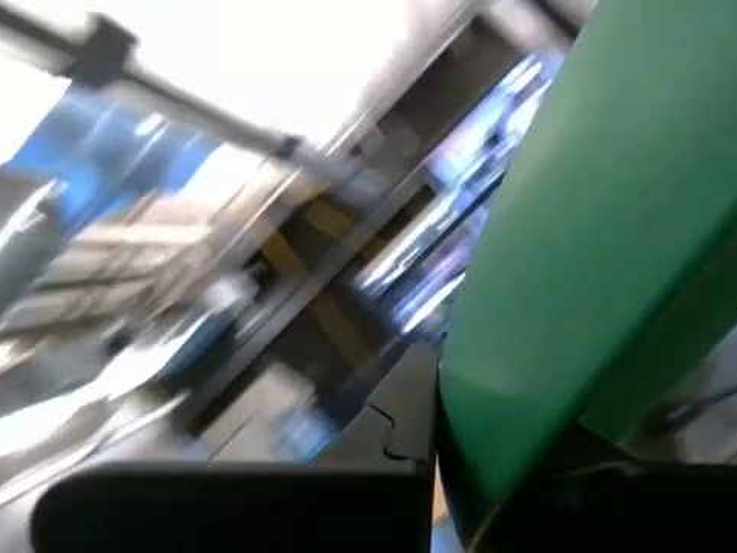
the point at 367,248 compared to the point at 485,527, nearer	The point at 485,527
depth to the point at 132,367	3.44 meters
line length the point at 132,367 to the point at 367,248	1.81 meters
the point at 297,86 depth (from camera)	2.51 meters
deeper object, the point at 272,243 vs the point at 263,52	The point at 272,243
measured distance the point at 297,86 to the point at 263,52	0.35 meters
